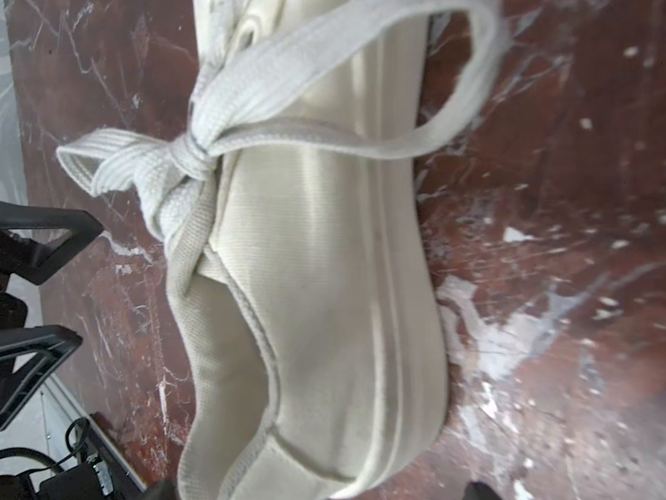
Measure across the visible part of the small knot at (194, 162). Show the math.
Physical size ≈ 1.6 cm
Edges: (173, 140), (208, 176)
Apparent size = √((208 − 173)² + (176 − 140)²) = 50 px
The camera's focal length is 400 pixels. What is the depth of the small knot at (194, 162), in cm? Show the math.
Depth = focal length × physical size ÷ apparent size = 400 × 1.6 ÷ 50 = 12.8 cm
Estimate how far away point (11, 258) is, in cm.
22.4
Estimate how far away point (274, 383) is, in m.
0.12
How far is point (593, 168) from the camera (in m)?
0.12
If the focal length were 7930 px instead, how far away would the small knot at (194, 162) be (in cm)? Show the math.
Depth = focal length × physical size ÷ apparent size = 7930 × 1.6 ÷ 50 = 253.8 cm
